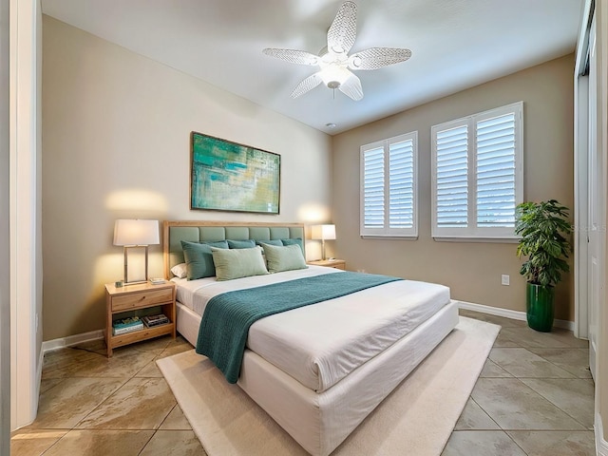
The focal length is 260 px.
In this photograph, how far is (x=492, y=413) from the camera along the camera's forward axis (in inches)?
63.9

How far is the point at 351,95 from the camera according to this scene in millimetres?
2877

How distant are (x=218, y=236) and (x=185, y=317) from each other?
3.86 feet

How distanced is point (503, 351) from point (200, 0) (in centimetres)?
401

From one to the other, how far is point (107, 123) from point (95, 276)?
1552mm

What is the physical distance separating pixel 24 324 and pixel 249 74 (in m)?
3.09

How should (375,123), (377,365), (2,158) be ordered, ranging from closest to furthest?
(2,158)
(377,365)
(375,123)

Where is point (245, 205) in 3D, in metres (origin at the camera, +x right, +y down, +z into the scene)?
(-0.85, -0.33, 3.82)

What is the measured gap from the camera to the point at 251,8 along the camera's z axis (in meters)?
2.22

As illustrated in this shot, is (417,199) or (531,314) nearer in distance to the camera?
(531,314)

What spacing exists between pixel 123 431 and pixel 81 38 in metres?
3.33

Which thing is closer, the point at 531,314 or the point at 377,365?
the point at 377,365

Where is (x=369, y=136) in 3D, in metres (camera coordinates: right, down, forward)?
(1.15, -1.63, 4.64)

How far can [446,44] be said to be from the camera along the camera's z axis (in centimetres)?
264

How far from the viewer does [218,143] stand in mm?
3490

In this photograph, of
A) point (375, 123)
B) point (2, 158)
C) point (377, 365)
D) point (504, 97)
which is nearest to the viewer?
point (2, 158)

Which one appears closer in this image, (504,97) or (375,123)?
(504,97)

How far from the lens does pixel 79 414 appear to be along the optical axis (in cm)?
160

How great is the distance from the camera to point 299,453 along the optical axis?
4.36 ft

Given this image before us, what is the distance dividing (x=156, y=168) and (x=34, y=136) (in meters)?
1.28

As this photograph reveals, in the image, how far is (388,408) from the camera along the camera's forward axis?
1651 millimetres

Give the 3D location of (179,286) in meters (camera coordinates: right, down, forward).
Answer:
(-1.30, 0.61, 2.72)

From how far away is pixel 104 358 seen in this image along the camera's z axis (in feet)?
7.39
